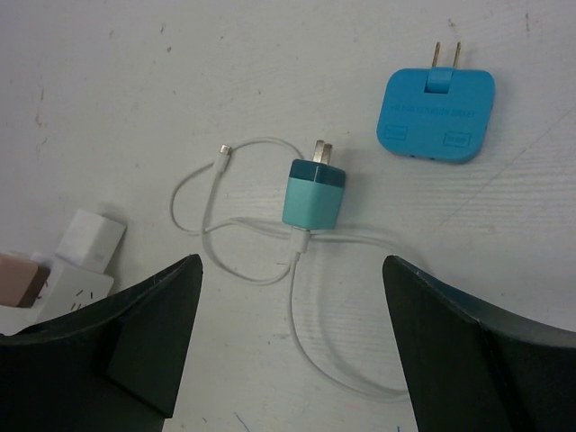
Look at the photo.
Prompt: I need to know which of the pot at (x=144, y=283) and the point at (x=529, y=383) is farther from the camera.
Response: Pot not visible

